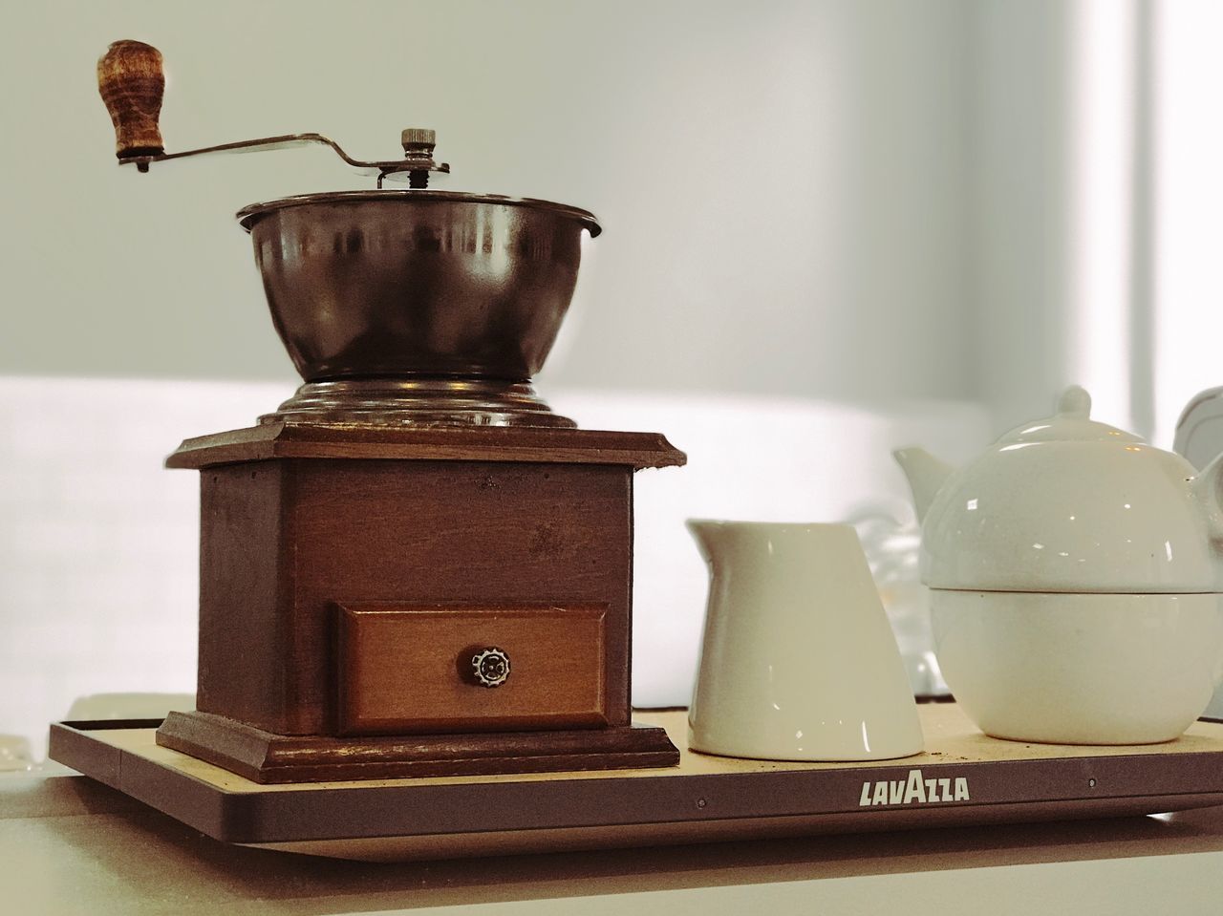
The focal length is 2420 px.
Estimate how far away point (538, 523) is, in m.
0.715
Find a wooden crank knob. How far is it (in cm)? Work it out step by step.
Location: (134, 96)
Endpoints: (126, 40), (139, 156)
Apparent span = sqrt((139 - 126)**2 + (156 - 40)**2) = 117 px
True span ~ 3.5 cm
Depth = focal length * true span / apparent span = 2420 * 3.5 / 117 = 72.4 cm
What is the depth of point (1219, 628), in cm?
78.3
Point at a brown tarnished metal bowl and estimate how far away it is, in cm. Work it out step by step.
Location: (416, 282)
Endpoints: (265, 279), (575, 282)
Apparent span = sqrt((575 - 265)**2 + (282 - 279)**2) = 310 px
True span ~ 9.2 cm
Depth = focal length * true span / apparent span = 2420 * 9.2 / 310 = 71.8 cm
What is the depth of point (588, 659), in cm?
71.8
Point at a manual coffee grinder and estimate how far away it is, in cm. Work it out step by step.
Location: (410, 494)
Endpoints: (336, 146), (459, 769)
Apparent span = sqrt((459 - 336)**2 + (769 - 146)**2) = 635 px
True span ~ 18.7 cm
Depth = focal length * true span / apparent span = 2420 * 18.7 / 635 = 71.3 cm
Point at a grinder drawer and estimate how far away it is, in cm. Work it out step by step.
Location: (470, 668)
Endpoints: (337, 671), (604, 666)
Apparent span = sqrt((604 - 337)**2 + (671 - 666)**2) = 267 px
True span ~ 7.7 cm
Depth = focal length * true span / apparent span = 2420 * 7.7 / 267 = 69.8 cm
